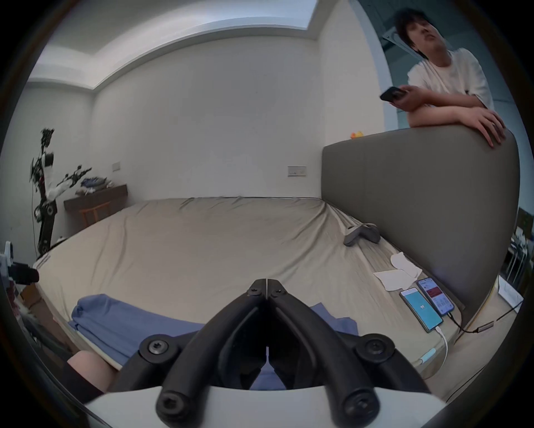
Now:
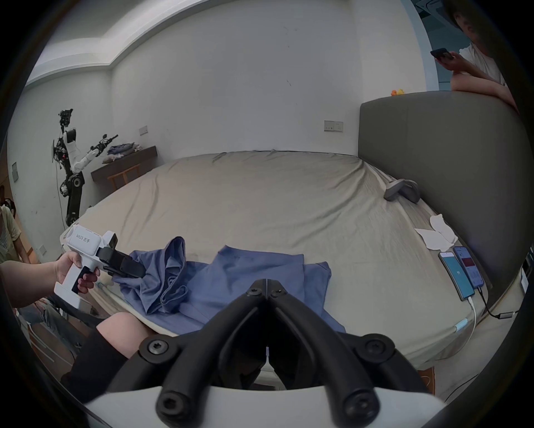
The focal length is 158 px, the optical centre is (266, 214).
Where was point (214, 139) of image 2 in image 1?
[182, 183]
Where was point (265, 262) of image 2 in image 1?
hidden
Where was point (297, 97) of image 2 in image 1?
[263, 144]
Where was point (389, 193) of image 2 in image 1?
[349, 239]
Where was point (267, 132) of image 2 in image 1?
[234, 178]
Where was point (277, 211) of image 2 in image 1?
[237, 269]
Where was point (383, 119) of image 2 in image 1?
[344, 163]
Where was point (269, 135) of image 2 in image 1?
[235, 181]
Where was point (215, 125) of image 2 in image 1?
[184, 169]
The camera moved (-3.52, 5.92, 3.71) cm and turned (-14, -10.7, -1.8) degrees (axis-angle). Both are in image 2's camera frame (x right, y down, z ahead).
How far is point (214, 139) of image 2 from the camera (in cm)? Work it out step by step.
In image 1: (182, 183)
Lens distortion: too large to triangulate
Depth by eye ≈ 142.5 cm
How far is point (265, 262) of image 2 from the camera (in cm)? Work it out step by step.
In image 1: hidden, so can't triangulate
Depth by eye ≈ 28.8 cm
